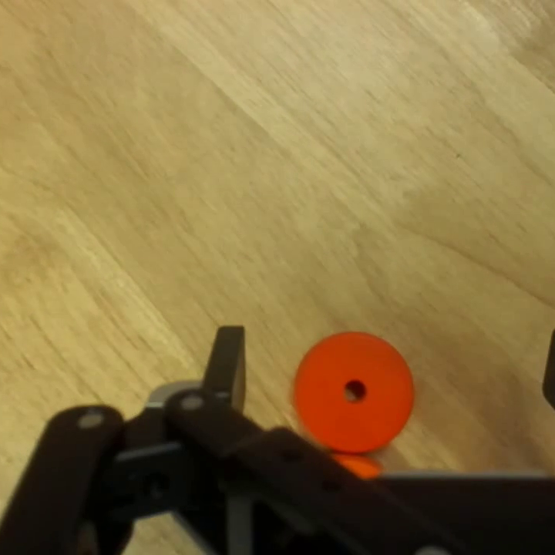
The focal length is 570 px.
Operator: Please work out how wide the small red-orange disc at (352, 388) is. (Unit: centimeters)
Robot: around 3.6 centimeters
